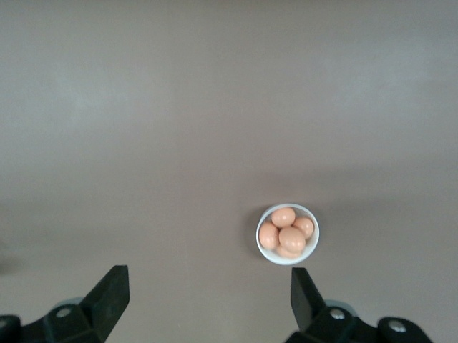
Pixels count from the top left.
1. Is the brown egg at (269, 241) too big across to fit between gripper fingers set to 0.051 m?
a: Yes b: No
b
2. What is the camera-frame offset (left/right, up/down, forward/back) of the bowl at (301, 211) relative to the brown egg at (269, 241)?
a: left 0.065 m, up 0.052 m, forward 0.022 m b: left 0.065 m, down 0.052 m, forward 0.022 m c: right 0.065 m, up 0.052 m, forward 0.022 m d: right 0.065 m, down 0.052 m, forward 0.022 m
c
